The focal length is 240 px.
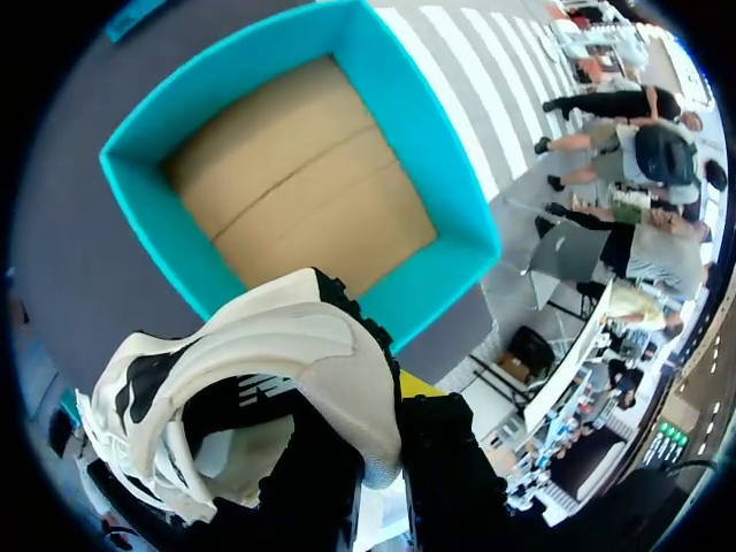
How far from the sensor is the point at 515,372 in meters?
1.83

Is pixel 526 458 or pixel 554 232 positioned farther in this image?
pixel 526 458

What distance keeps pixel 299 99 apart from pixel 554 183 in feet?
7.33

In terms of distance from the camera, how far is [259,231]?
0.29 m

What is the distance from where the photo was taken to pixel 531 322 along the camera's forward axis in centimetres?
211.6

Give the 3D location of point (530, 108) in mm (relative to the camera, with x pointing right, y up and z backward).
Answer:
(1199, 1427, -1320)

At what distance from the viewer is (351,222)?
1.093 feet

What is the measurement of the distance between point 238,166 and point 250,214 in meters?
0.07

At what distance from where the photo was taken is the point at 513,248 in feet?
5.41

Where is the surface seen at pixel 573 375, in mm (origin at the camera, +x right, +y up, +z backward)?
(1485, -726, -1369)

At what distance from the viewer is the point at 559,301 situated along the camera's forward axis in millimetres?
2239

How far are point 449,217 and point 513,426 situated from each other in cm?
193.2

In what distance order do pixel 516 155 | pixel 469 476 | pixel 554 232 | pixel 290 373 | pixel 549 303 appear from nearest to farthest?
pixel 469 476 → pixel 290 373 → pixel 554 232 → pixel 516 155 → pixel 549 303

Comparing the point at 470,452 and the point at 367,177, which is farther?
the point at 367,177

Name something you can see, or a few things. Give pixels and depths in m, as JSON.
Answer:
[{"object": "white shoe", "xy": [276, 367], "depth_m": 0.072}]

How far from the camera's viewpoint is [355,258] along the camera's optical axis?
35.3 cm

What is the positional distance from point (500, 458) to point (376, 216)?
318.5cm

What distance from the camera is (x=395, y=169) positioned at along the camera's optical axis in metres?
0.33
